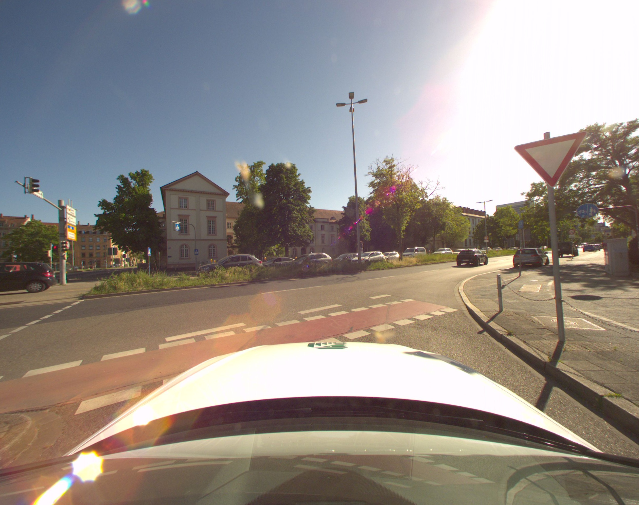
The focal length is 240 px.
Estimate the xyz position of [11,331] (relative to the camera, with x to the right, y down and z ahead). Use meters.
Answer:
(-6.71, 1.71, 5.14)

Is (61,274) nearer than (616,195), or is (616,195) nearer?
(61,274)

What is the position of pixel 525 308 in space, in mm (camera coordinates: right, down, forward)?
(4934, 1371, 5840)

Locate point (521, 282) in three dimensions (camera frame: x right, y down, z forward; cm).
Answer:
(847, 133, 1027)

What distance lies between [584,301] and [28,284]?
22.6 meters

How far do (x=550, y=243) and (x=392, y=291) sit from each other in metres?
88.5

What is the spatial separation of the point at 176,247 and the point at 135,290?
1228 inches

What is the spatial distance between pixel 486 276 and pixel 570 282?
4.76m

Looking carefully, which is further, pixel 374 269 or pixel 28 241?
pixel 28 241

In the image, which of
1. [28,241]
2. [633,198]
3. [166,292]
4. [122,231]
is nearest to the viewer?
[166,292]

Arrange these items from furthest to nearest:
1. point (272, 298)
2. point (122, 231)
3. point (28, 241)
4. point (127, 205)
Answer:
1. point (28, 241)
2. point (122, 231)
3. point (127, 205)
4. point (272, 298)

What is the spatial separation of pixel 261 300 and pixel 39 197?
17218 millimetres

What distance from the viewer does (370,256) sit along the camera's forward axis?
2396 centimetres

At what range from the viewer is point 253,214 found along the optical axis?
40.7m

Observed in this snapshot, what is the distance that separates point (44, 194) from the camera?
1515 cm

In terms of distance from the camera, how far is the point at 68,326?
17.6 ft

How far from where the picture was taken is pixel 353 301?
7.66 m

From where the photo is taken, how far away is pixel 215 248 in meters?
40.3

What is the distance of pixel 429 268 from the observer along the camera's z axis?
63.7 feet

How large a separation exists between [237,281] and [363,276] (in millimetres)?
7419

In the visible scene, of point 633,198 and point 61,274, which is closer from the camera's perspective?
point 61,274

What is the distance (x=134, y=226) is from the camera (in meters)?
35.0

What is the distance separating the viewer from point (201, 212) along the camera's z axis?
39.2 meters
